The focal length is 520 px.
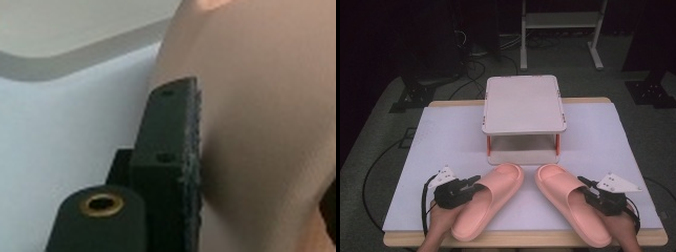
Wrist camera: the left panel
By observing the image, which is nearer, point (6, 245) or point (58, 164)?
point (6, 245)

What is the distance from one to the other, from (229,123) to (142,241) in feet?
0.119

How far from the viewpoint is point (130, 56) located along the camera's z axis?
0.222m

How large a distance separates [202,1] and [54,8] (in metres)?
0.090

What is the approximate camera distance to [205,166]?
98mm

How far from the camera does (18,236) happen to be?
15.5 cm

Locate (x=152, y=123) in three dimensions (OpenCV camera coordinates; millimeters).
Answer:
(-2, -1, 89)

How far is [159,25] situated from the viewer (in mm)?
228

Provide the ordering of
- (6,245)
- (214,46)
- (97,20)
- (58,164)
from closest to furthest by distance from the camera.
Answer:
(214,46) < (6,245) < (58,164) < (97,20)

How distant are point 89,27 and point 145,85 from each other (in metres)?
0.033

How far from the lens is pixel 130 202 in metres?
0.073

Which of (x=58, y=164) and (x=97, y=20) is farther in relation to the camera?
(x=97, y=20)

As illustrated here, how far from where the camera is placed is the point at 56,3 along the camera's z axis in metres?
0.221

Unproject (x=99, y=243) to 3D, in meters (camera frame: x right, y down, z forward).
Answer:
(-0.008, 0.014, 0.065)

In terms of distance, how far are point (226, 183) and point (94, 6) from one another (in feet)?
0.509

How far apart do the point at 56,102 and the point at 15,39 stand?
2.9 cm

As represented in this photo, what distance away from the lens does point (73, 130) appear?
0.188m

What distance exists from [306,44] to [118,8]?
0.151 metres

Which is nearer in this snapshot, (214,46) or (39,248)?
(214,46)

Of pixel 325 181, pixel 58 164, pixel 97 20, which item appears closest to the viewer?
pixel 325 181

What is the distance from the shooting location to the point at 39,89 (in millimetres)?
198

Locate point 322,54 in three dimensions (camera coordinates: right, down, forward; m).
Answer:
(0.027, -0.012, 0.087)

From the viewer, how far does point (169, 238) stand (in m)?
0.078
